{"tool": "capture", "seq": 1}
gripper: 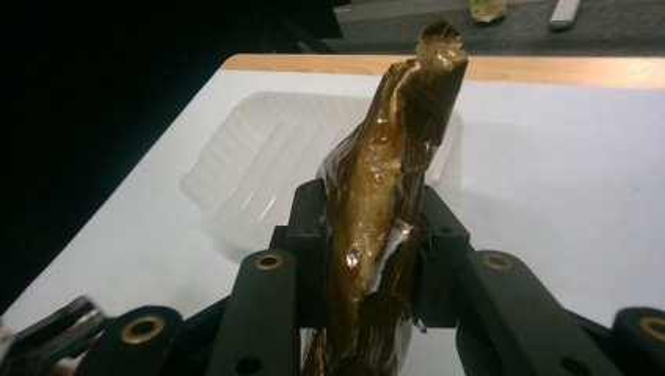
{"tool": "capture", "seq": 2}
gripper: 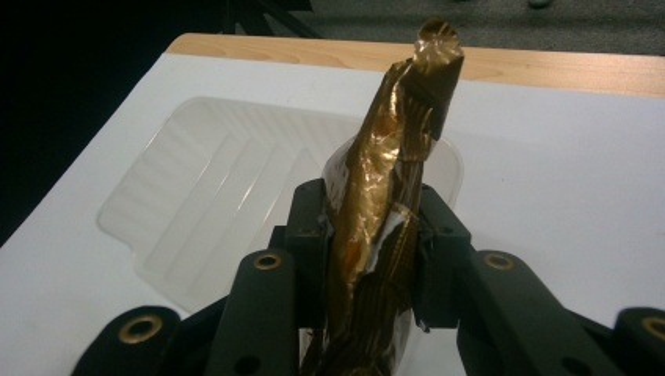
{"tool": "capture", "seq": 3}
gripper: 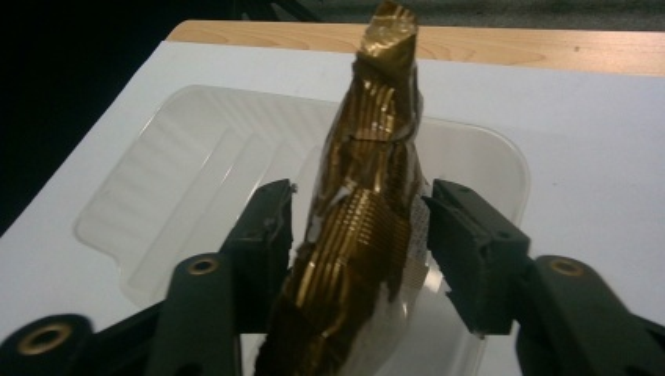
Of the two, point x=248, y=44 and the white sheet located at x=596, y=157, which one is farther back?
point x=248, y=44
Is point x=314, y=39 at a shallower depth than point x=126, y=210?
no
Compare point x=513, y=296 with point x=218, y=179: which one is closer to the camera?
point x=513, y=296
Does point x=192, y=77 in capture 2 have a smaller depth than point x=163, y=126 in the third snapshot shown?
no
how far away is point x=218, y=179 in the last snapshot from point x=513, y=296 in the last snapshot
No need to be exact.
21 centimeters
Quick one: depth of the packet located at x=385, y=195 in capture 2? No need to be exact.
7 centimeters
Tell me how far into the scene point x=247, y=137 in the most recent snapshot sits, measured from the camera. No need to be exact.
25 centimeters
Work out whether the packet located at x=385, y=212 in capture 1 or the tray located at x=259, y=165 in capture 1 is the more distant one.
the tray
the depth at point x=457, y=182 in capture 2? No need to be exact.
25 centimeters
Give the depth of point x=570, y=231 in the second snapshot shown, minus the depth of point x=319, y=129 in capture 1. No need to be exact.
-12 centimeters
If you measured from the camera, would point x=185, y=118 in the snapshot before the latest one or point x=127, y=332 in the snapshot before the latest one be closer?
point x=127, y=332 in the snapshot before the latest one
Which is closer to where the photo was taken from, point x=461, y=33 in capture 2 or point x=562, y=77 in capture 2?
point x=562, y=77 in capture 2
